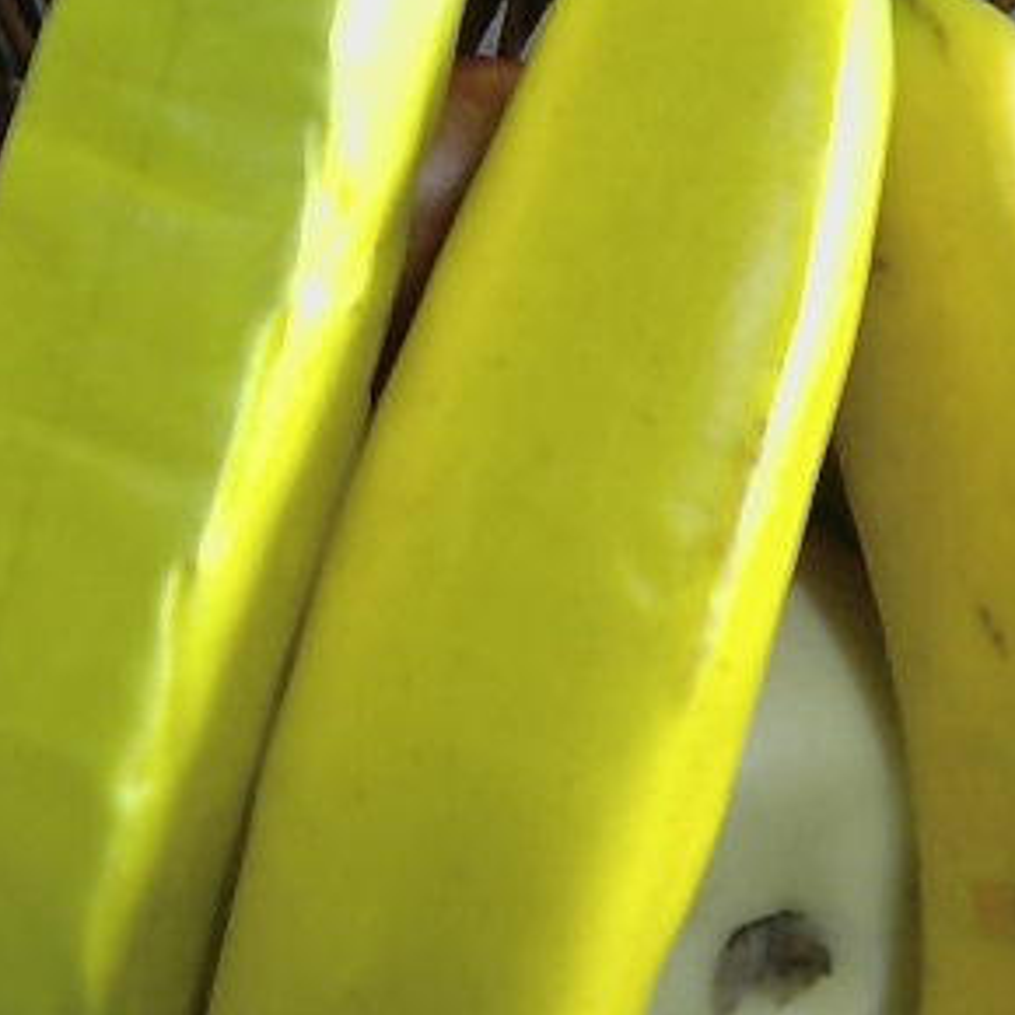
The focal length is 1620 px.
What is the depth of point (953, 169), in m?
0.161
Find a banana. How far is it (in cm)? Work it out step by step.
Position in the image: (491, 799)
Edge pixels: (368, 441), (789, 563)
Size in the image = sqrt((789 - 368)^2 + (563 - 441)^2) = 438 px
Real size: about 3.8 cm
Distance = focal length * real size / size in the image = 1620 * 3.8 / 438 = 14.1 cm
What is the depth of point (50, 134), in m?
0.139
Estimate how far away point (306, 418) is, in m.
0.138
